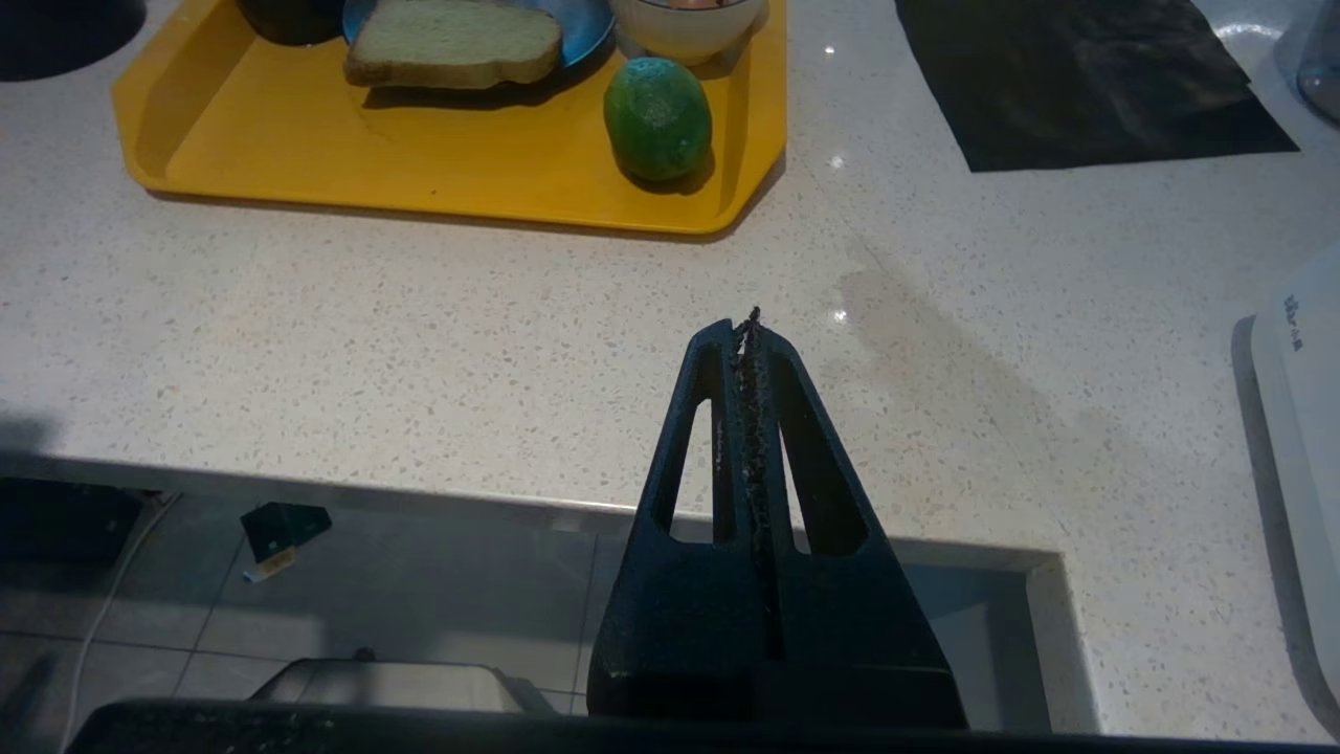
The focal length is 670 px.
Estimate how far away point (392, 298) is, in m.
0.384
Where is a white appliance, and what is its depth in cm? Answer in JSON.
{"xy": [1295, 333], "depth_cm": 33.5}
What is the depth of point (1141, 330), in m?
0.390
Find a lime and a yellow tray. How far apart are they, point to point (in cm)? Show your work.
Lime: pixel (657, 113), depth ≈ 37.0 cm
Yellow tray: pixel (244, 118), depth ≈ 45.6 cm
Gap in the image plane ≈ 28.9 cm
Depth gap = 45.6 − 37.0 = 8.6 cm
Total distance = √(gap in the image plane² + depth gap²) = √(28.9² + 8.6²) = 30.2 cm
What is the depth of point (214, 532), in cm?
120.6
